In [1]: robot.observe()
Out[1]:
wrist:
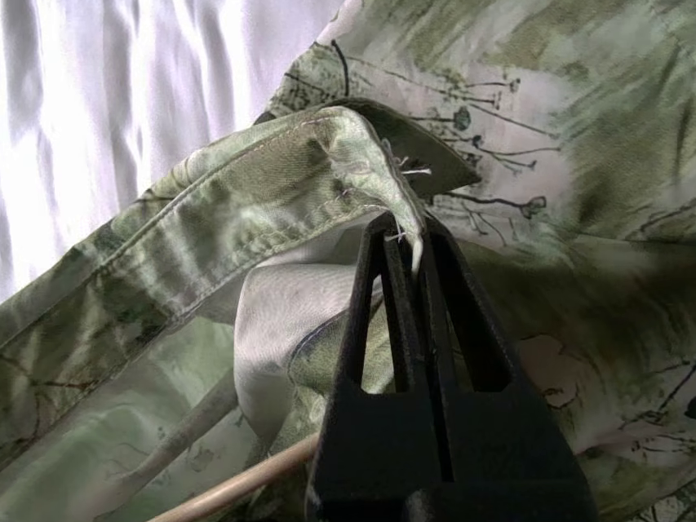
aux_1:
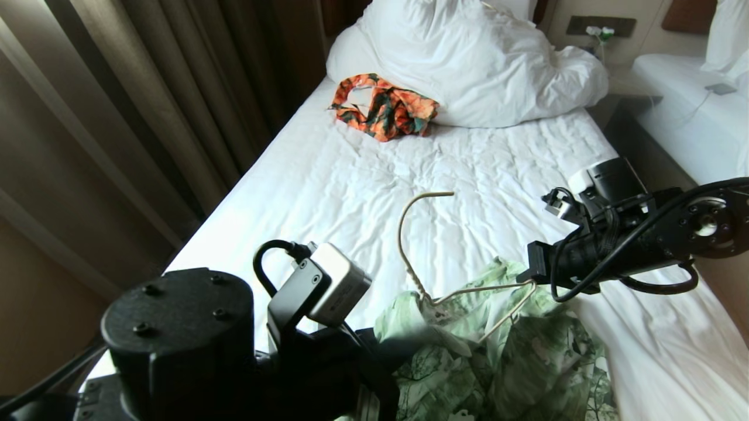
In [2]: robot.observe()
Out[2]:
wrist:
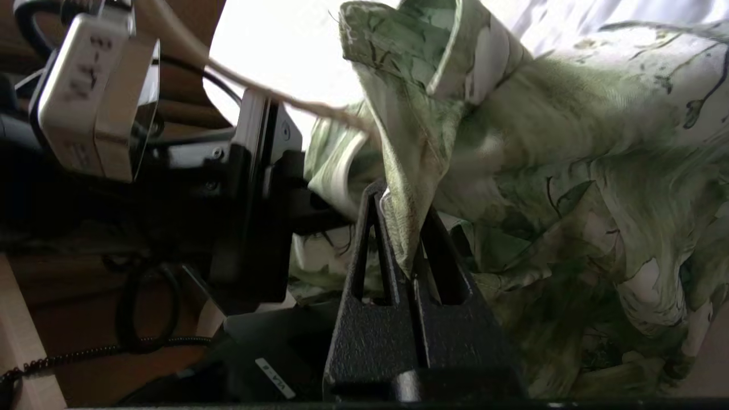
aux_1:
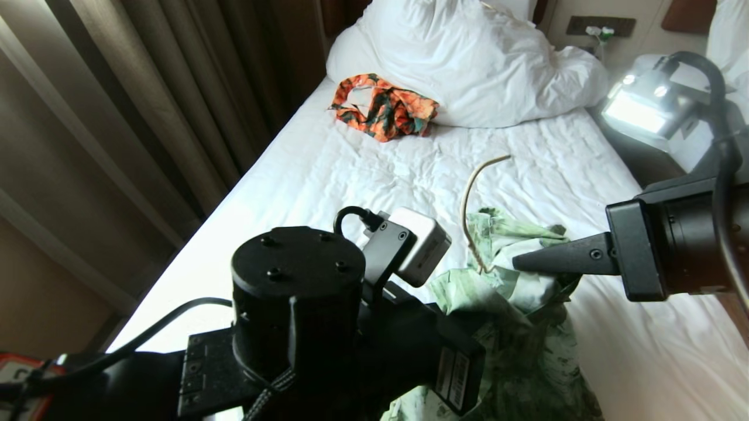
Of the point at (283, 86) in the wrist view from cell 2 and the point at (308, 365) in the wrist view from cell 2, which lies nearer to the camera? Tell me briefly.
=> The point at (308, 365) in the wrist view from cell 2 is nearer the lens.
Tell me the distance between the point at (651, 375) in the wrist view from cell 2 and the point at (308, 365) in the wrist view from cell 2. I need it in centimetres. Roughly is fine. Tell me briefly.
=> Close to 30cm.
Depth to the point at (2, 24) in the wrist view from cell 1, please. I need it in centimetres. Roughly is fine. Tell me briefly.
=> About 29cm from the camera.
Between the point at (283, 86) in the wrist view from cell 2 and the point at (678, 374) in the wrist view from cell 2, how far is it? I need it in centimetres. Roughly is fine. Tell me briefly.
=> Estimated: 58cm.
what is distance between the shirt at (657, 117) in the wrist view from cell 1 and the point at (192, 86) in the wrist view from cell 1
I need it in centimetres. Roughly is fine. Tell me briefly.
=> It comes to 20cm.
